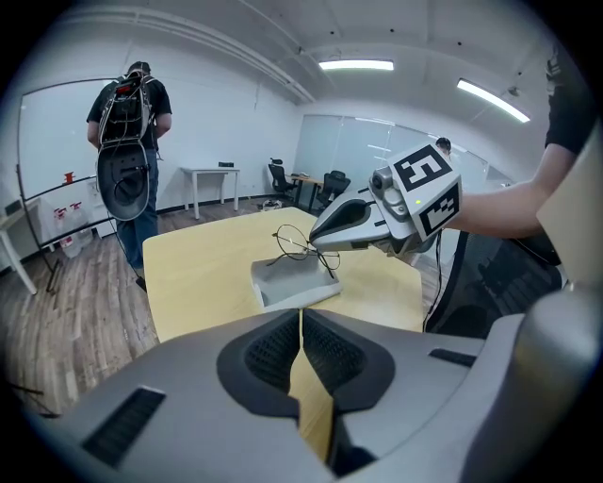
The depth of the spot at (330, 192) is 3267 mm.
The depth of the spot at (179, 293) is 203 mm.
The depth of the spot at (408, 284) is 381 mm.
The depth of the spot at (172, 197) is 2008 mm.
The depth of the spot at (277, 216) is 604 mm.
